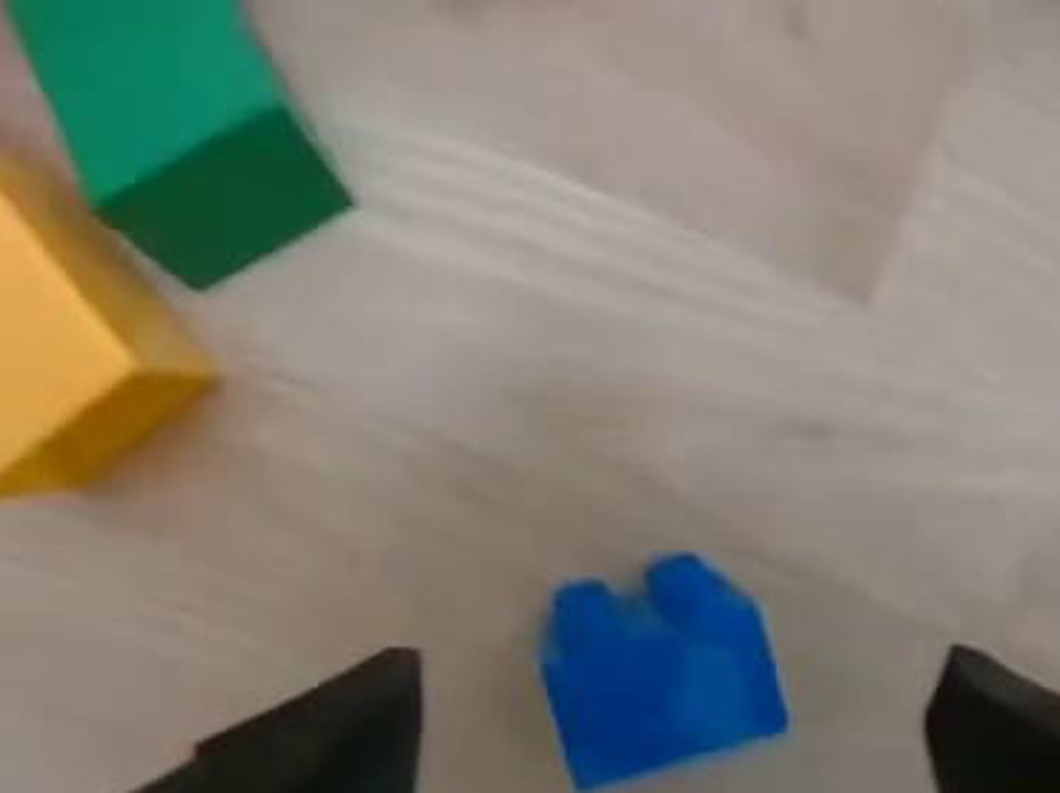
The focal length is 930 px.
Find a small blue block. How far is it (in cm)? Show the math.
Position in the image: (660, 679)
Endpoints: (549, 697), (766, 632)
Size in the image = sqrt((766 - 549)**2 + (697 - 632)**2) = 227 px
Real size ~ 3.1 cm
Depth = focal length * real size / size in the image = 930 * 3.1 / 227 = 12.7 cm
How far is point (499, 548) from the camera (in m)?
0.156
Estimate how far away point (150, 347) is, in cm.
12.9
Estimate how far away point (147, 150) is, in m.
0.122
